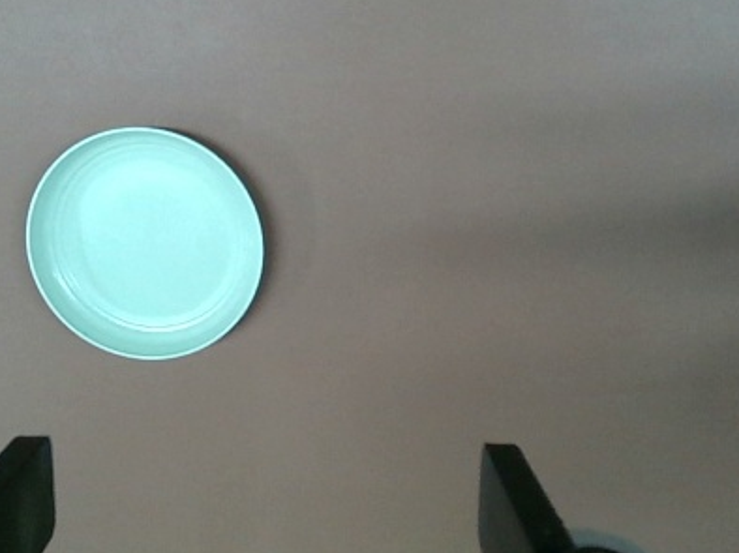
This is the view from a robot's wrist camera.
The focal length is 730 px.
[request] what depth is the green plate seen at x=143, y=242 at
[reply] 62.3 cm.
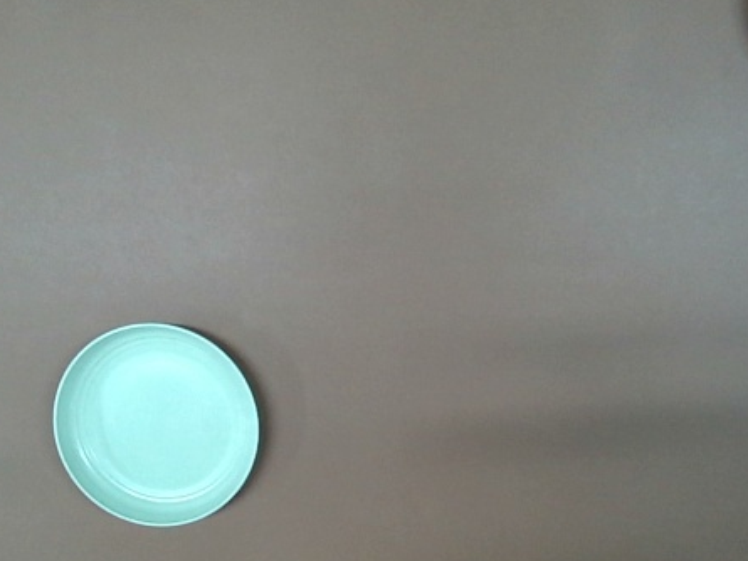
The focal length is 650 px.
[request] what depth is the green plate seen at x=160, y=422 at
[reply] 64.2 cm.
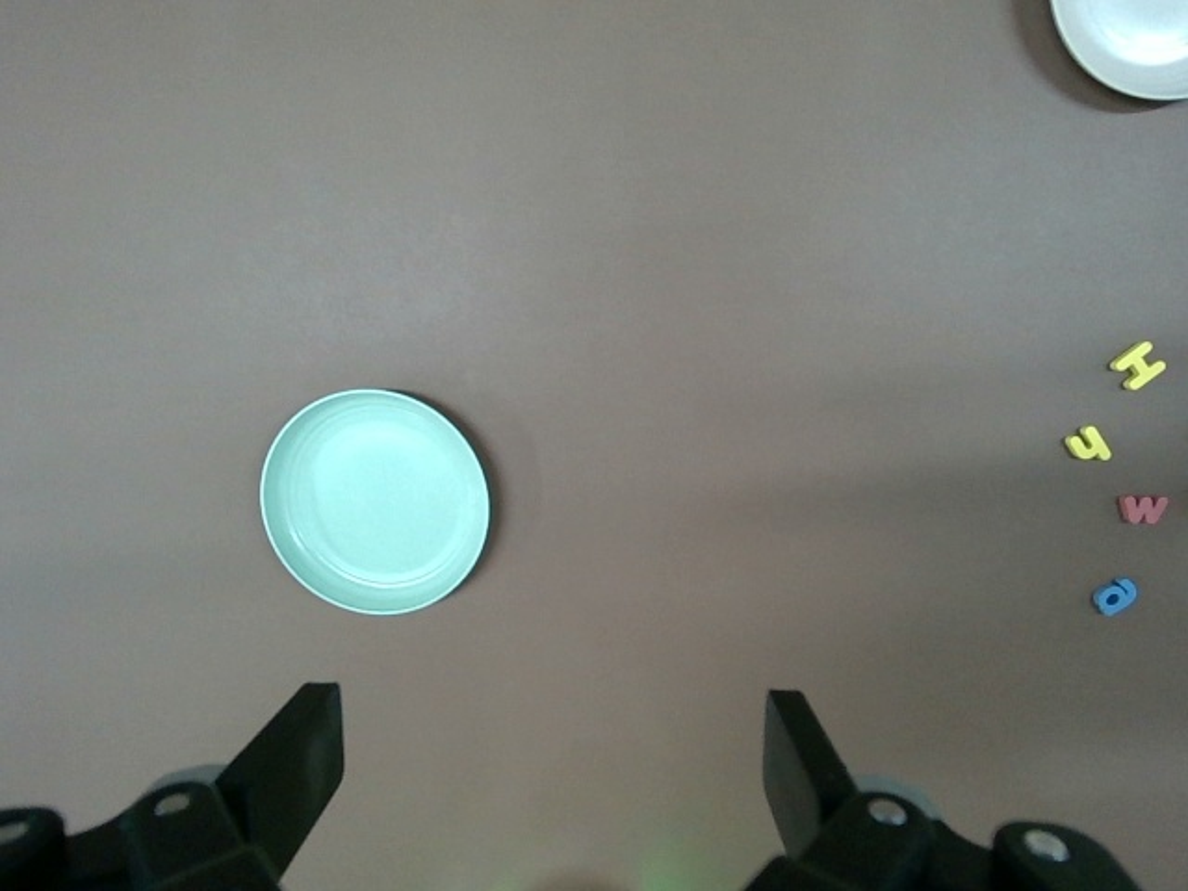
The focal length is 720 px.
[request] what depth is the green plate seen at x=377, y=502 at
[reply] 63.7 cm.
